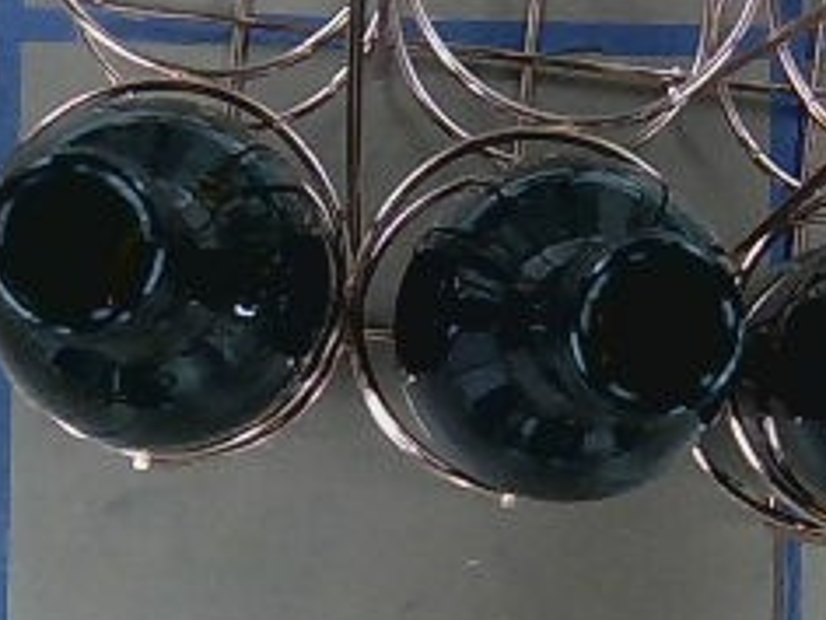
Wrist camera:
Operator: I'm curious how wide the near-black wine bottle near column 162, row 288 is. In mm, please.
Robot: 70mm
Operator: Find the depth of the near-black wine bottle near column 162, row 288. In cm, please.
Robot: 23.2cm
